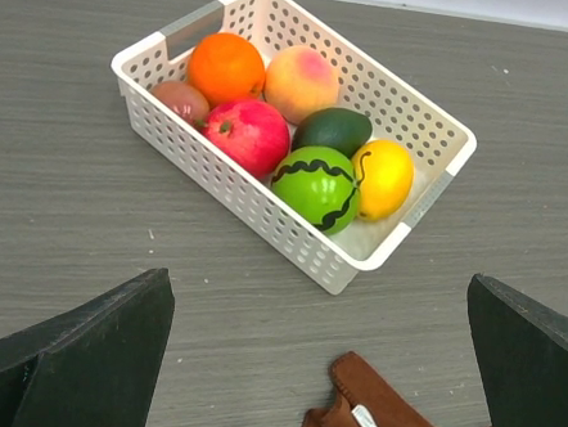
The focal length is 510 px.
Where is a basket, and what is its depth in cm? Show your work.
Location: (301, 251)
Edge pixels: (170, 24), (415, 224)
Apparent span = sqrt((415 - 170)^2 + (224 - 24)^2) = 316 px
Physical span ≈ 29.6 cm
Depth = focal length * physical span / apparent span = 510 * 29.6 / 316 = 47.8 cm
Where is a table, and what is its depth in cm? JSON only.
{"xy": [31, 197], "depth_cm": 44.4}
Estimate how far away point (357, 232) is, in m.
0.507
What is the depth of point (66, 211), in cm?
44.5
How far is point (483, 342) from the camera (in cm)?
13.4
